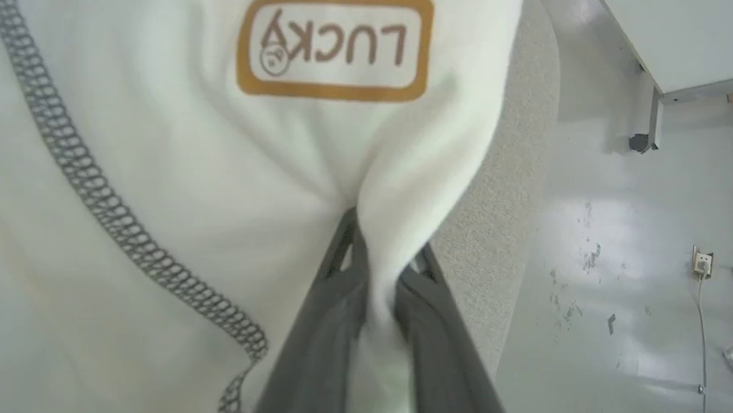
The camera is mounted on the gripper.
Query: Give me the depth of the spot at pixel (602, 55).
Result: 46.2 in
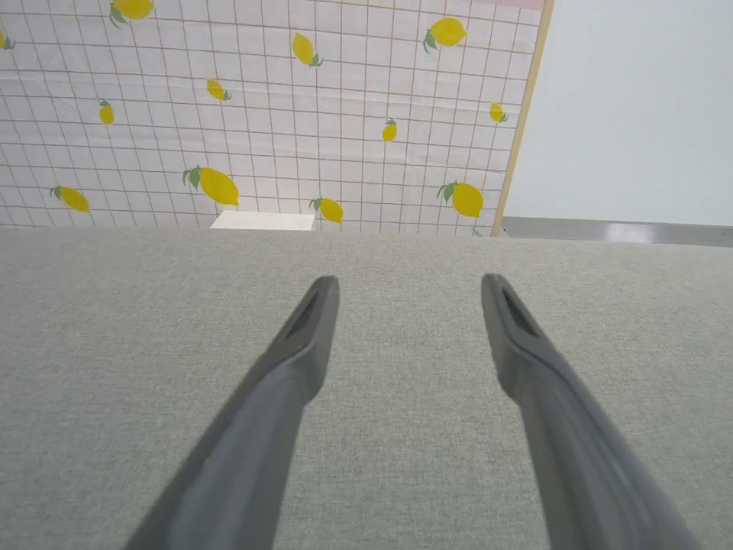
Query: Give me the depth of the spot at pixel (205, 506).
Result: 2.3 in
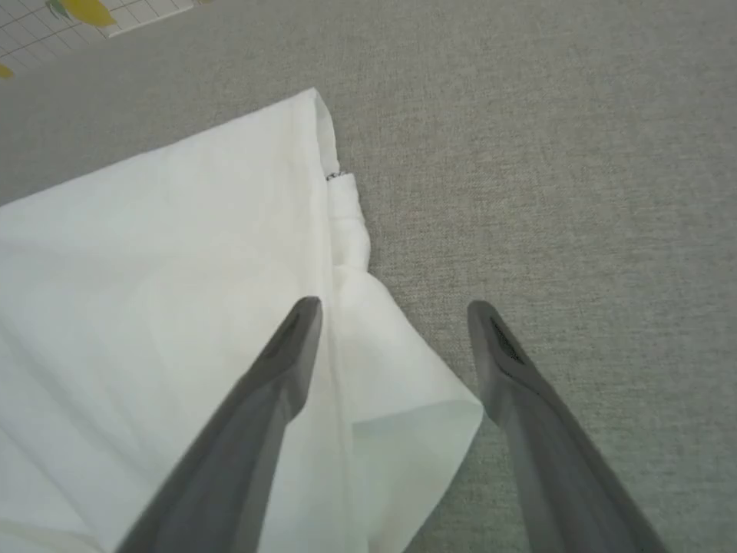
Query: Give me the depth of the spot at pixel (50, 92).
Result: 10.9 in
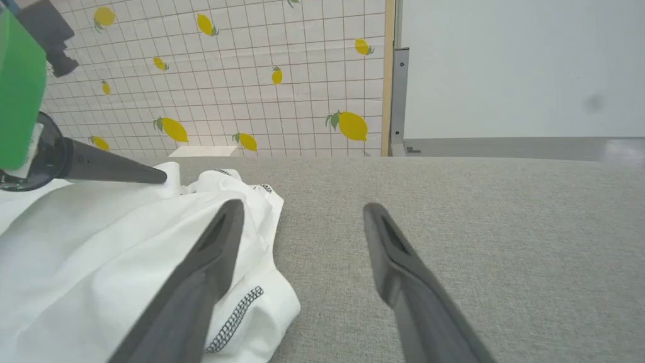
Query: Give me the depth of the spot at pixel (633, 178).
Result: 13.9 in
